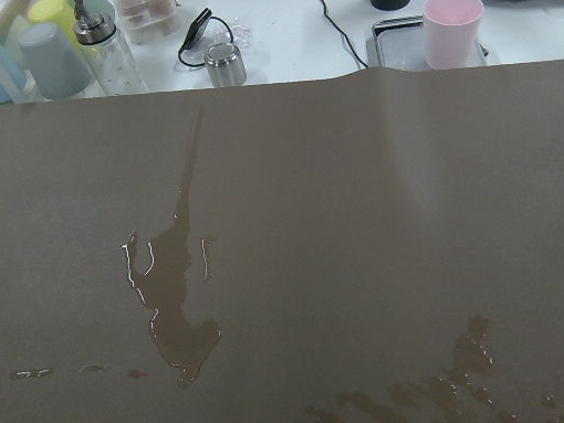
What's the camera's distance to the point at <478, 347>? 0.402 m
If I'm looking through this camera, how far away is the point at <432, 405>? 0.382 m
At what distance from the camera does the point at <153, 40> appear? 0.929 m
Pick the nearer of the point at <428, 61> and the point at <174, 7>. The point at <428, 61>
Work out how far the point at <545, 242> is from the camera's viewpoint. 0.446 m
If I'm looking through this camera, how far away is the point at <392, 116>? 0.571 m
